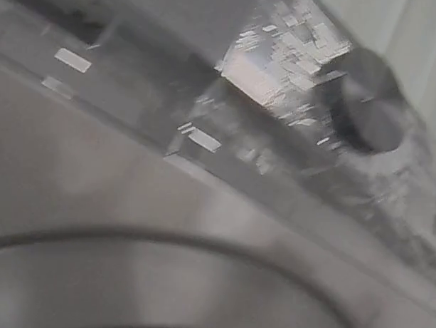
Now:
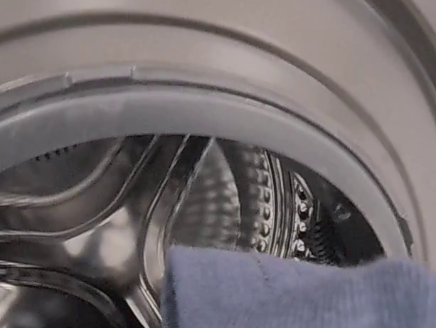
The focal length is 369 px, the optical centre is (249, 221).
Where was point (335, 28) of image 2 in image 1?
[242, 307]
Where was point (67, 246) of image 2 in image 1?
out of view
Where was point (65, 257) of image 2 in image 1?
out of view
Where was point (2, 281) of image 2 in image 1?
out of view
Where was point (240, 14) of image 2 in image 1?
[165, 315]
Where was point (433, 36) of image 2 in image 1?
[332, 290]
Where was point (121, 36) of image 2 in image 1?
out of view
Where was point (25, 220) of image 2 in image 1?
out of view
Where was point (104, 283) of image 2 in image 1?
out of view
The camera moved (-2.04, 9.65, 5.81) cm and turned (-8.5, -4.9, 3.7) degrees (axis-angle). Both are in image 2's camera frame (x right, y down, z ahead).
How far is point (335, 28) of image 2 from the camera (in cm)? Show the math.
Same point in image 1: (242, 307)
Lens distortion: too large to triangulate
Depth by eye ≈ 14.1 cm
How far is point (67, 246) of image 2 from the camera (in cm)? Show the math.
Same point in image 1: out of view, so can't triangulate
Depth by eye ≈ 37.7 cm
